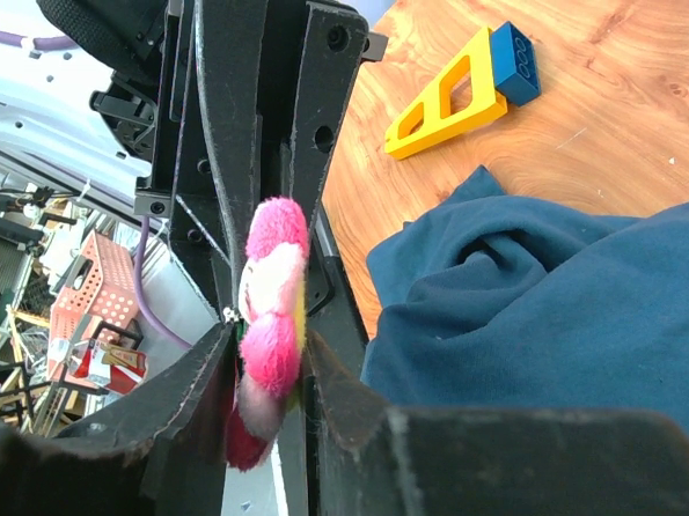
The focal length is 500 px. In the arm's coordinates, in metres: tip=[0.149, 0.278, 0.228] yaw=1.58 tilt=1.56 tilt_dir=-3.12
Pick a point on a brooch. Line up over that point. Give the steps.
Brooch: pixel (275, 306)
Going straight down, the gripper lands at: (574, 482)
Gap right in the picture ≈ 0.031 m, after correcting for the viewing angle (in raw pixels, the point is left of the landing spot)
Gap up in the picture ≈ -0.017 m, after correcting for the viewing angle (in raw pixels, the point is above the landing spot)
Picture right, in the arm's axes = (cos(yaw), sin(yaw)) = (cos(1.58), sin(1.58)) = (-0.009, 1.000)
Picture up, in the arm's axes = (-sin(yaw), cos(yaw)) = (-1.000, -0.009)
Move = gap right * picture right + gap up * picture up = 0.031 * (-0.009, 1.000) + (-0.017) * (-1.000, -0.009) = (0.017, 0.031) m
New position = tip + move = (0.149, 0.278) + (0.017, 0.031) = (0.166, 0.309) m
Length of the move = sqrt(0.017^2 + 0.031^2) = 0.035 m
Lined up before the move (within 0.02 m)? 0.035 >= 0.02, so no
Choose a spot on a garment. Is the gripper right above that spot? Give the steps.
Garment: pixel (610, 301)
Going straight down, the gripper lands at: (574, 482)
Gap right in the picture ≈ 0.070 m
Gap up in the picture ≈ 0.024 m
Picture right, in the arm's axes = (cos(yaw), sin(yaw)) = (cos(1.58), sin(1.58)) = (-0.009, 1.000)
Picture up, in the arm's axes = (-sin(yaw), cos(yaw)) = (-1.000, -0.009)
Move = gap right * picture right + gap up * picture up = 0.070 * (-0.009, 1.000) + 0.024 * (-1.000, -0.009) = (-0.025, 0.070) m
New position = tip + move = (0.149, 0.278) + (-0.025, 0.070) = (0.124, 0.348) m
Length of the move = sqrt((-0.025)^2 + 0.070^2) = 0.074 m
Lined up (within 0.02 m)? 0.074 >= 0.02, so no
